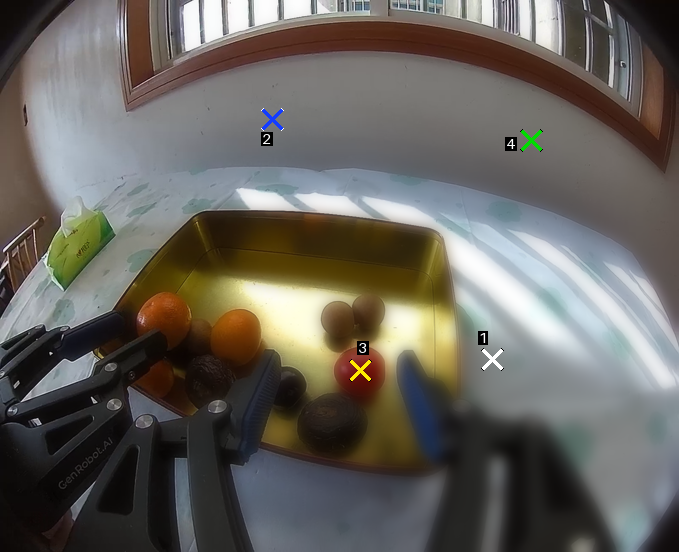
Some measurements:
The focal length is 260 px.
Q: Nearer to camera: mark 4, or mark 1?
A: Mark 1 is closer.
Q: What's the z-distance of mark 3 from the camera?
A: 145 mm, roughly.
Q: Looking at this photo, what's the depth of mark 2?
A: Depth: 474 mm.
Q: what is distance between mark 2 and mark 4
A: Approximately 546 mm.
